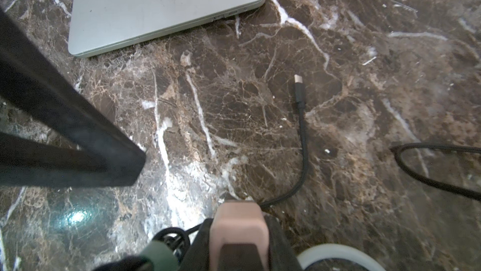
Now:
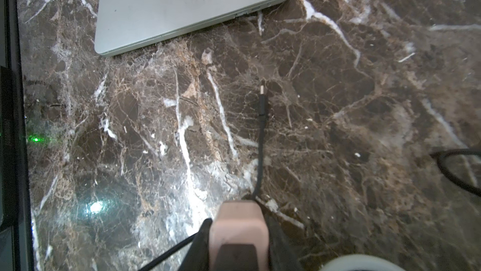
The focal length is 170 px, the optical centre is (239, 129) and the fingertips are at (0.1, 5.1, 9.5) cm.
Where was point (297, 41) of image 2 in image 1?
[272, 45]
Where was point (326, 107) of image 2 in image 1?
[299, 107]
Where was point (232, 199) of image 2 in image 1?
[211, 198]
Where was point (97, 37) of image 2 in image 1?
[70, 37]
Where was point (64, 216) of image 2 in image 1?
[34, 224]
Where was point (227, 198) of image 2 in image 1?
[206, 197]
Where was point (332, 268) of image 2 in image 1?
[304, 258]
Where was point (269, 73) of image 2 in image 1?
[246, 74]
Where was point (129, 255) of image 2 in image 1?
[105, 261]
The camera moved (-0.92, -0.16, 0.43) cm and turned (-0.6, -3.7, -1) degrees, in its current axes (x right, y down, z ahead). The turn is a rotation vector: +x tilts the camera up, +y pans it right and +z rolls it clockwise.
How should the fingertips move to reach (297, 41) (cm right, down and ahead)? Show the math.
In image 1: (272, 45)
Lens distortion: small
With the camera's turn undone = (272, 45) rotated by (0.6, 3.7, 1) degrees = (285, 42)
Disparity in x = 285 - 297 = -12 px
Pixels from centre = 285 - 239 = 46 px
Depth = (focal length * move right - pixels from centre * move ahead) / disparity = (170 * (-0.92) - 46 * 0.43) / (-12) = (-156.4 - 19.78) / (-12) = -176.18 / (-12) = 14.7 cm
Right of the camera ~ 5.0 cm
Down from the camera ~ -7.1 cm
Offset = (right, down, depth) - fingertips = (5.0, -7.1, 14.7) - (0.1, 5.1, 9.5) = (4.9, -12.2, 5.2) cm
Between the fingers? no
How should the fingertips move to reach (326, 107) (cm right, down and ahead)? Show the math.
In image 1: (299, 107)
Lens distortion: small
With the camera's turn undone = (299, 107) rotated by (0.6, 3.7, 1) degrees = (312, 106)
Disparity in x = 312 - 326 = -14 px
Pixels from centre = 312 - 239 = 73 px
Depth = (focal length * move right - pixels from centre * move ahead) / disparity = (170 * (-0.92) - 73 * 0.43) / (-14) = (-156.4 - 31.39) / (-14) = -187.79 / (-14) = 13.4 cm
Right of the camera = (x - centre x) * depth / focal length = (326 - 239) * 13.4 / 170 = 6.9 cm
Down from the camera = (y - centre y) * depth / focal length = (107 - 129) * 13.4 / 170 = -1.7 cm
Offset = (right, down, depth) - fingertips = (6.9, -1.7, 13.4) - (0.1, 5.1, 9.5) = (6.8, -6.8, 3.9) cm
Between the fingers? no
